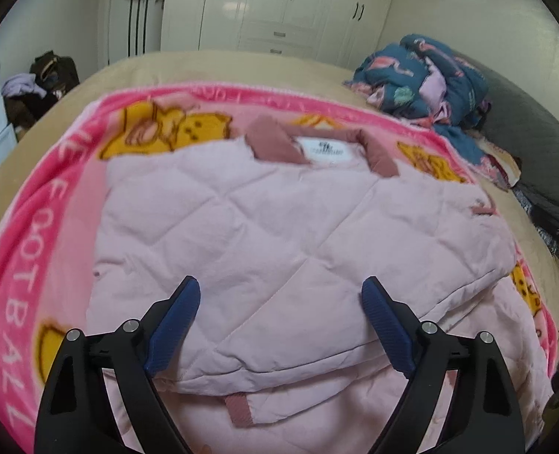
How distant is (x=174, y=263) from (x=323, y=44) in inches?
106.38

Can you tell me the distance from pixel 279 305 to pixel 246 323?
0.77 inches

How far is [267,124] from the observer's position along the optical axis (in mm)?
286

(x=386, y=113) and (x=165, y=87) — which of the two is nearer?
(x=165, y=87)

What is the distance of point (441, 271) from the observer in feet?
0.471

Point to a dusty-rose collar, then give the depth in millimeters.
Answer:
(276, 143), 264 millimeters

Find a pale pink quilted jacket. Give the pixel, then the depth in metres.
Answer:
(280, 237), 0.143 metres

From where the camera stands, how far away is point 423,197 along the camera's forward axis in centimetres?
19.7

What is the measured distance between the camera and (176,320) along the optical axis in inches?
3.28

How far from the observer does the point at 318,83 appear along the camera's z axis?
778 millimetres

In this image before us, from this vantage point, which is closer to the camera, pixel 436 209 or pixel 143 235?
pixel 143 235

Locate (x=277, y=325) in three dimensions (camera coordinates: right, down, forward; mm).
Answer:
(-1, 50, 108)

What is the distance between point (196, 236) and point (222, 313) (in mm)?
51

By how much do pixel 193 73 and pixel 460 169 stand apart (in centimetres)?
93.3

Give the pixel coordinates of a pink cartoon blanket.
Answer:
[47, 215]

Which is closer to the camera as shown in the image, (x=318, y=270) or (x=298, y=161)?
(x=318, y=270)

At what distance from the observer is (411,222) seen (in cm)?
17.1

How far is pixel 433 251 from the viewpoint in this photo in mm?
156

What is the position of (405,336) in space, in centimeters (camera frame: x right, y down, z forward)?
(4.6, 4.0, 6.7)

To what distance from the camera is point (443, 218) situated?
18.5cm
